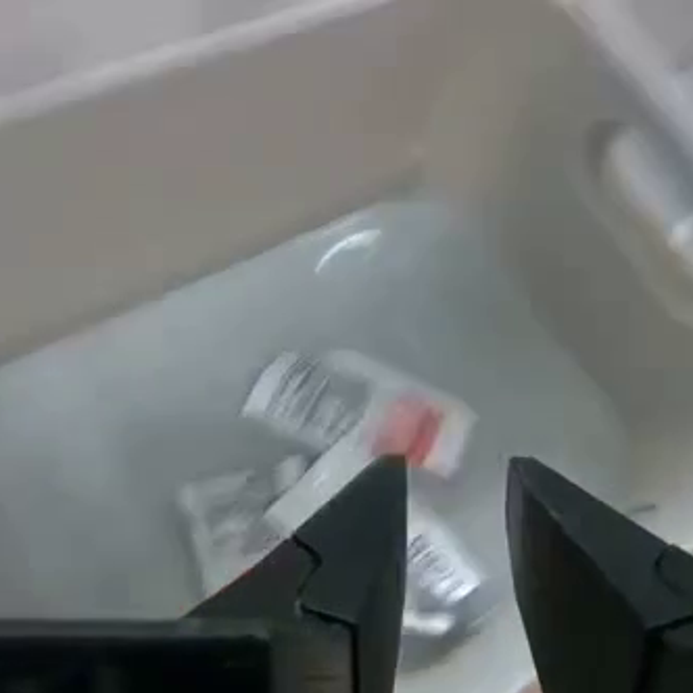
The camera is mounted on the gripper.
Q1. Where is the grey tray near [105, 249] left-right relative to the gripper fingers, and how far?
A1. Left by 8.1 centimeters.

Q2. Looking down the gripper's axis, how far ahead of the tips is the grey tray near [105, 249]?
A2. About 6.5 centimeters.

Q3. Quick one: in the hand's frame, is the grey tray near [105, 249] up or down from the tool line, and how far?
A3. Up by 3.0 centimeters.

